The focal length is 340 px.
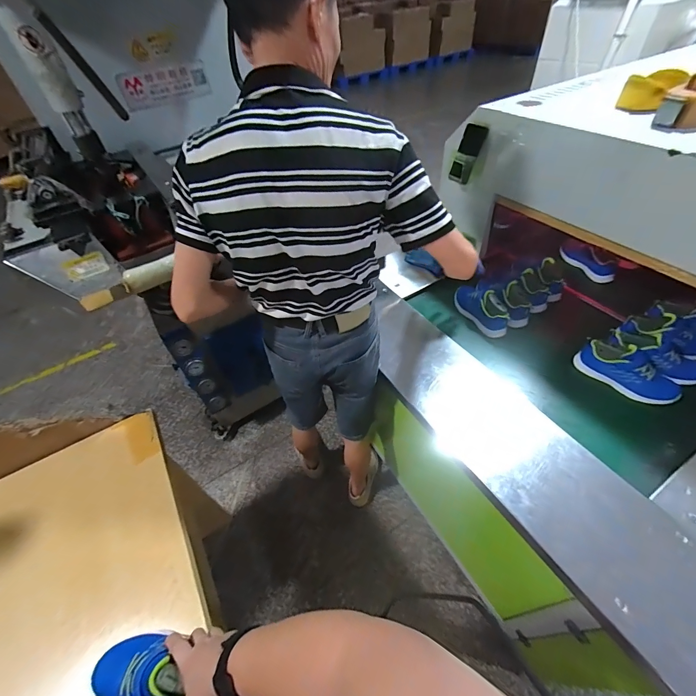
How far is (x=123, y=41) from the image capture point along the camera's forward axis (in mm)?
1020

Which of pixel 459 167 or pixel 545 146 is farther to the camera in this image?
pixel 459 167

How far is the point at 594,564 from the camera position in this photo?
0.614m

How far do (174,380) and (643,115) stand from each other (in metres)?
2.200

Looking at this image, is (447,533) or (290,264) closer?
(290,264)

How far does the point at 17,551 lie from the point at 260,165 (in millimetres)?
928

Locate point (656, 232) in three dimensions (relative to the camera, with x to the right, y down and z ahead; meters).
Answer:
(0.797, -0.299, 0.877)

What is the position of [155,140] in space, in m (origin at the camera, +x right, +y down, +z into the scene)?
(-0.649, -0.700, 1.143)

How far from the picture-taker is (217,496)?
1487mm

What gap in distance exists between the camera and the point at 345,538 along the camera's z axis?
1.367m

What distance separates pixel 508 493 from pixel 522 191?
0.899 meters

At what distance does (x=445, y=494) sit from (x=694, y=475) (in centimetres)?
81.3

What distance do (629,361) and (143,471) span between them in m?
1.229

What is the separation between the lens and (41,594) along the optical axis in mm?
741

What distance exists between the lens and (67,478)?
2.449 ft

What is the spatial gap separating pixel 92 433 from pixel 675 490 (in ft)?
4.329

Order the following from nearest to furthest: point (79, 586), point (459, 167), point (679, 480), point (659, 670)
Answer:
point (659, 670) < point (679, 480) < point (79, 586) < point (459, 167)

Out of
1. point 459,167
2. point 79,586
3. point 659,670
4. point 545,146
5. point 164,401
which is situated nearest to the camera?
point 659,670

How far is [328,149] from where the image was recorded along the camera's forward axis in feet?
1.730

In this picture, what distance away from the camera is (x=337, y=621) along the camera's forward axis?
0.335 metres

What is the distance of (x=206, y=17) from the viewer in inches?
45.20

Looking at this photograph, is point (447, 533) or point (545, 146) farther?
point (447, 533)

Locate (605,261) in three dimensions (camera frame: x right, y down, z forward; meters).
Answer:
(0.881, -0.298, 1.160)
